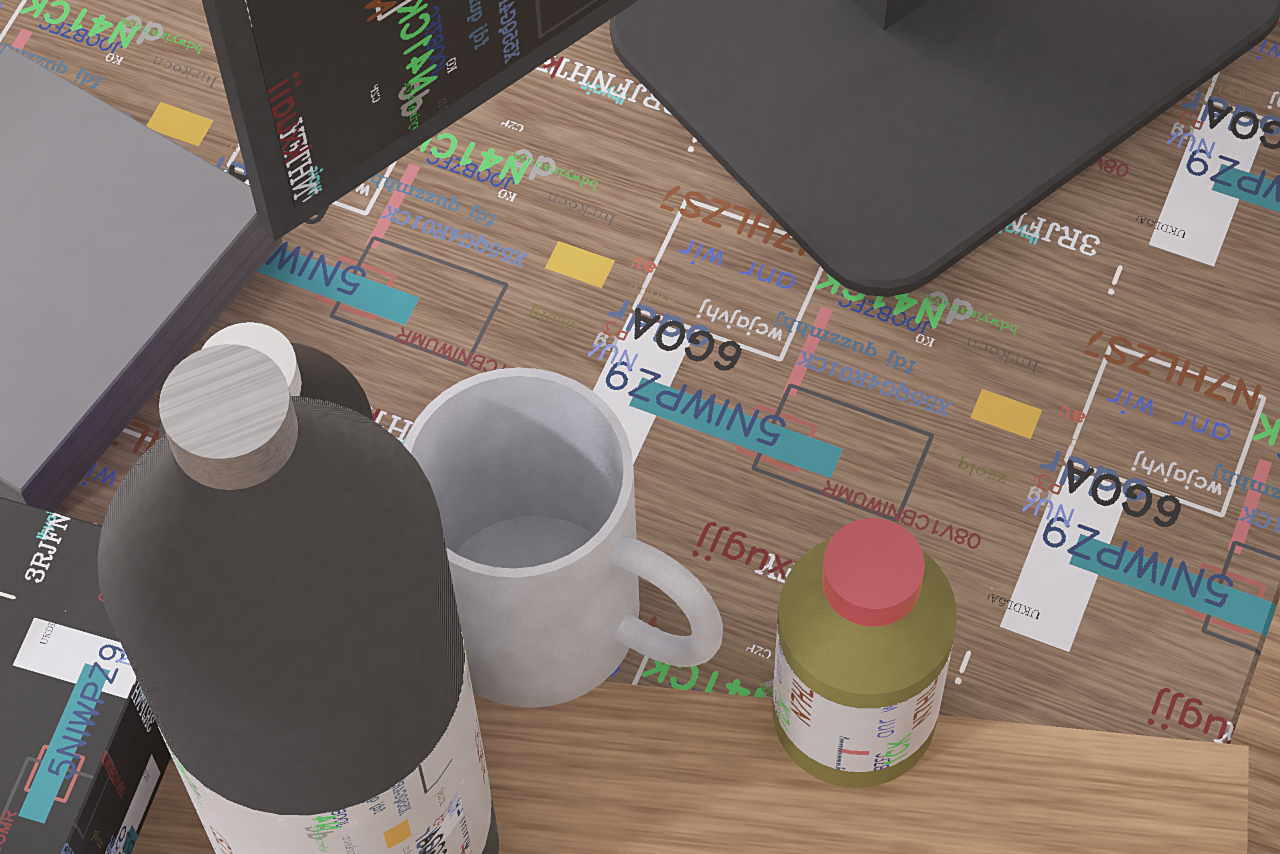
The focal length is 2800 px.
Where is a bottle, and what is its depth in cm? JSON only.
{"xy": [295, 622], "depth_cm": 68.0}
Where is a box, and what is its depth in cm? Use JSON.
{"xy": [100, 272], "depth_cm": 99.0}
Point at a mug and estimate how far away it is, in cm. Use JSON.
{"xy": [536, 505], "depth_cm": 96.4}
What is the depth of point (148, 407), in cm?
99.9
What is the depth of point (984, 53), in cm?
105.2
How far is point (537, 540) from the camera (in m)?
0.967
